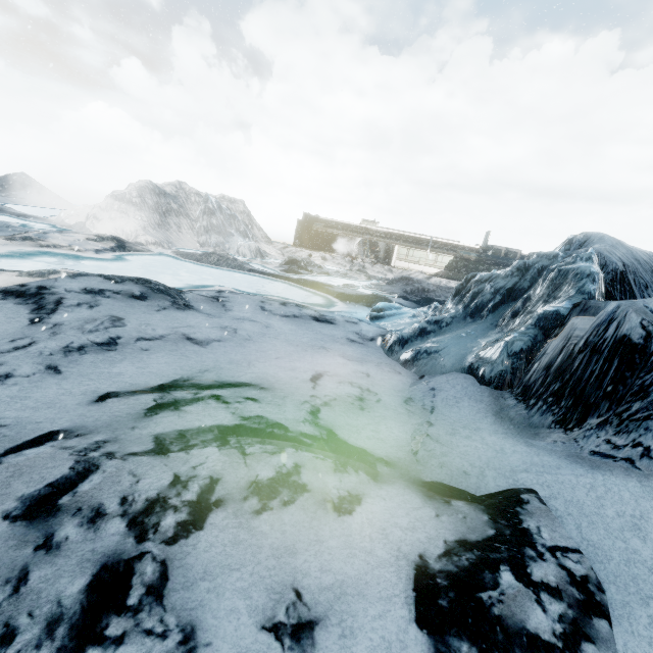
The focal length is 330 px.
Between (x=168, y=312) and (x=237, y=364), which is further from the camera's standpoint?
(x=168, y=312)

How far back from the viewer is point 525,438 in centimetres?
597

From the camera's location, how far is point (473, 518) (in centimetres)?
402

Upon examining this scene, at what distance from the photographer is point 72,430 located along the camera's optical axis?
455 cm

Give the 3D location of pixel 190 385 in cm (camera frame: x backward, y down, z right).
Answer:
(-645, 116, -269)

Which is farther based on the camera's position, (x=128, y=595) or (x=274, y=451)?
(x=274, y=451)

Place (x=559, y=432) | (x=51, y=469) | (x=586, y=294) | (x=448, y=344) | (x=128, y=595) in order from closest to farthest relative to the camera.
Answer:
(x=128, y=595), (x=51, y=469), (x=559, y=432), (x=586, y=294), (x=448, y=344)

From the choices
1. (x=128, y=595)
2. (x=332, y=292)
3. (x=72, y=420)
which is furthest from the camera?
(x=332, y=292)

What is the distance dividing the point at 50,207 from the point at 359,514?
183 feet

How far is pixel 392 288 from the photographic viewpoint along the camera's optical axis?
27.2m

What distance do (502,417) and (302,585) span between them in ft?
18.2

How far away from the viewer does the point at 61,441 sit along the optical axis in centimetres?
424

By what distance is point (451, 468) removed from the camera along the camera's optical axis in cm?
512

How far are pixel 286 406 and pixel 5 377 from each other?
481 cm

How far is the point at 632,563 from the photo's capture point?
3.43m

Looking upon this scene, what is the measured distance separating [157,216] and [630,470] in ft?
110

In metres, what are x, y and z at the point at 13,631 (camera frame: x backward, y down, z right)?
(-2.37, 2.21, -2.27)

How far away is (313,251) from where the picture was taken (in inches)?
1745

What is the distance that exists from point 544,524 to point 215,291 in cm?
1402

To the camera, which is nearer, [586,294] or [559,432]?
[559,432]

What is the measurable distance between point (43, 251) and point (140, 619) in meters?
21.1

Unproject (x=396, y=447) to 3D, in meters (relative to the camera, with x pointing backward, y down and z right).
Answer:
(-5.76, 2.13, 1.23)

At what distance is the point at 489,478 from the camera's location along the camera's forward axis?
4.82 m
